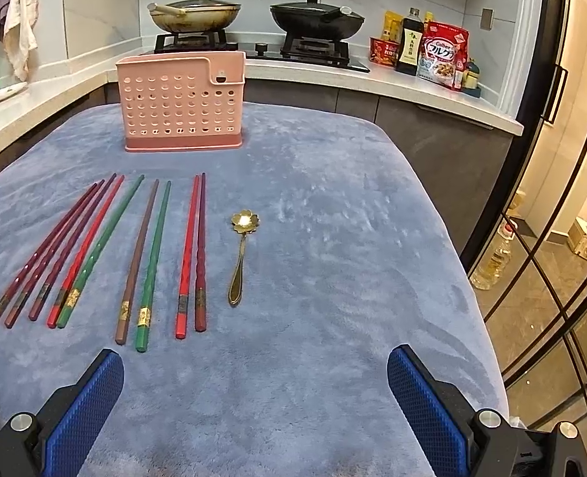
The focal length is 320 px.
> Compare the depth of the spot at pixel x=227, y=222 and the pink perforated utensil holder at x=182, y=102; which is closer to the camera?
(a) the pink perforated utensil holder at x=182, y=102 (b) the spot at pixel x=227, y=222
b
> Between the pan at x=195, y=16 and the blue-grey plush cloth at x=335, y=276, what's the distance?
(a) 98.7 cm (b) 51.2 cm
a
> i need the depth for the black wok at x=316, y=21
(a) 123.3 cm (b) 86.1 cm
b
